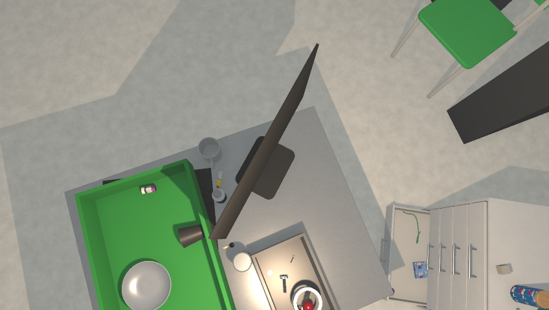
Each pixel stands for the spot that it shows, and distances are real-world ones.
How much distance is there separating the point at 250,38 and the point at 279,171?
1381mm

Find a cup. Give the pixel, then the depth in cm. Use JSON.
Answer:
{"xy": [190, 234], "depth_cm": 121.4}

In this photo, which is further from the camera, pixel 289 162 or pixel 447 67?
pixel 447 67

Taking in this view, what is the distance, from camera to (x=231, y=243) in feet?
4.20

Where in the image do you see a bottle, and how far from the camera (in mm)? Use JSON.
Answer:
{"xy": [219, 196], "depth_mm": 1181}

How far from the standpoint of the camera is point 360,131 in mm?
2259

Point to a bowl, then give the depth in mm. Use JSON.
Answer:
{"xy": [146, 286], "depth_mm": 1229}

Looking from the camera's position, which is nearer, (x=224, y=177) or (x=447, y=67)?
(x=224, y=177)

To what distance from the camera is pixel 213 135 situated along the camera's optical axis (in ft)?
7.26

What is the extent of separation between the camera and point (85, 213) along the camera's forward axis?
1191 mm

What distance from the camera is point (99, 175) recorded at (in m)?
2.12

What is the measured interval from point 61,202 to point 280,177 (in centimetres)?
152.7

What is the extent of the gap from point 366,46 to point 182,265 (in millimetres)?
1924

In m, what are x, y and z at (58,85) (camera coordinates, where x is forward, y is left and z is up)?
(2.251, 1.426, 0.460)

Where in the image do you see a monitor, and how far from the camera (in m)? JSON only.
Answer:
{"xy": [275, 163], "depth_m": 1.351}

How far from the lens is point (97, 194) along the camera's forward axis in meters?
1.23

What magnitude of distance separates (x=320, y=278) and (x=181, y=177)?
2.096 feet

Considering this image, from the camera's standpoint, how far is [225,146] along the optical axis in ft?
4.49

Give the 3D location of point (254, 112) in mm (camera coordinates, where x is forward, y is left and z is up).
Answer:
(2262, 131, 286)

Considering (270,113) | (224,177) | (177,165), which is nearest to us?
(177,165)

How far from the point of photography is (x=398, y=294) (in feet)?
6.60
